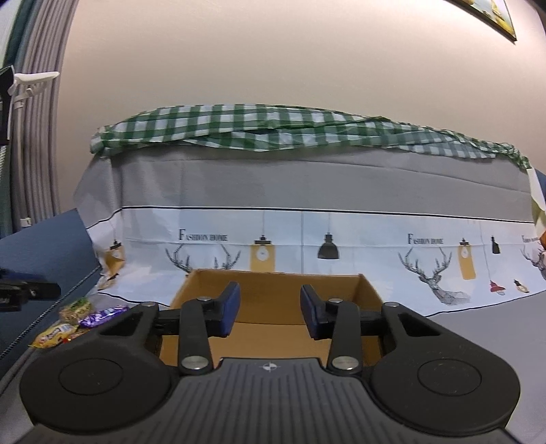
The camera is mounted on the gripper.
Please compare pixel (130,184) and the point at (76,308) and say which is nearer to the camera. Tell me briefly.
That's the point at (76,308).
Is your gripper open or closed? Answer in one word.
Open
From the camera's point of view, which is nearer: pixel (394,307) or the green checked cloth at (273,130)? Tell me briefly.
Pixel (394,307) is closest.
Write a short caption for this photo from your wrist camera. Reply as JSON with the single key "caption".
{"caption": "A gripper in front of an open cardboard box, with a deer-print cloth and a green checked cloth behind it and colourful packets to the left"}
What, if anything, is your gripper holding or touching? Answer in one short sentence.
My gripper isn't holding anything.
For my depth test, please say which of the purple bar at (102,315) and the deer-print cloth at (341,239) is the farther object. Tell me briefly.
The deer-print cloth, I'd say.
Is pixel (336,41) nearer the camera than the box at (270,280), or is it the reverse? Tell me briefly.
The box at (270,280) is the nearer one.
